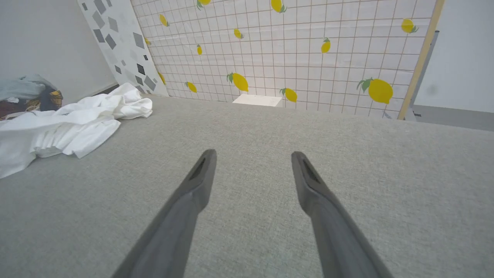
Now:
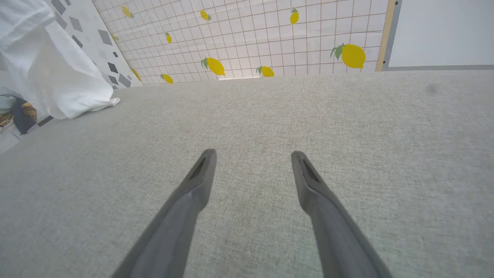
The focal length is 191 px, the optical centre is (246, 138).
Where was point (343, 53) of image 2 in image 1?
[370, 86]
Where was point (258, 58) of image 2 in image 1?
[284, 80]
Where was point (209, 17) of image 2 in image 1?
[242, 36]
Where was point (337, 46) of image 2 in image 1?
[365, 79]
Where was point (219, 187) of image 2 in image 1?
[259, 235]
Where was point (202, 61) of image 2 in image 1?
[228, 76]
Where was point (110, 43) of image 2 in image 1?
[143, 46]
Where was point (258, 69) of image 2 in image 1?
[282, 90]
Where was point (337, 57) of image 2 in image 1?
[363, 89]
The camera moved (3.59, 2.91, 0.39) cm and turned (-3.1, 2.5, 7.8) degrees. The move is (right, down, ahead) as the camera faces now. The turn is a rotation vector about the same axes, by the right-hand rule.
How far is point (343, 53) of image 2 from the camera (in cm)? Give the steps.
Match in image 1: (370, 86)
Lens distortion: small
Without the rotation = (370, 86) rotated by (3.1, -2.5, -7.8) degrees = (352, 60)
Parallax in x = 352 - 343 = 9 px, too small to triangulate
Estimated depth ≈ 68.7 cm
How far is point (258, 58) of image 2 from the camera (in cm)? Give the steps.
Match in image 1: (284, 80)
Lens distortion: small
Without the rotation = (284, 80) rotated by (3.1, -2.5, -7.8) degrees = (267, 65)
Parallax in x = 267 - 258 = 9 px, too small to triangulate
Estimated depth ≈ 81.8 cm
